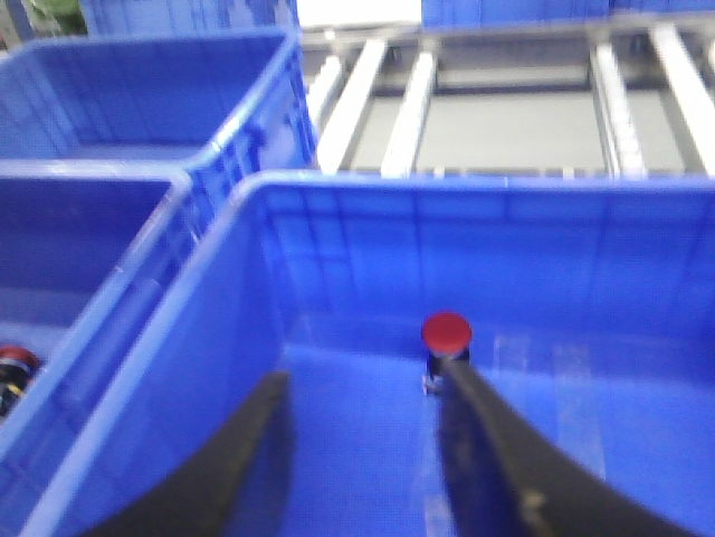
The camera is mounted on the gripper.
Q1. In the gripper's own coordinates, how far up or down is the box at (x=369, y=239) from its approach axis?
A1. Down by 0.081 m

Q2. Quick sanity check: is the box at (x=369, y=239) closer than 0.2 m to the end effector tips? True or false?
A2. False

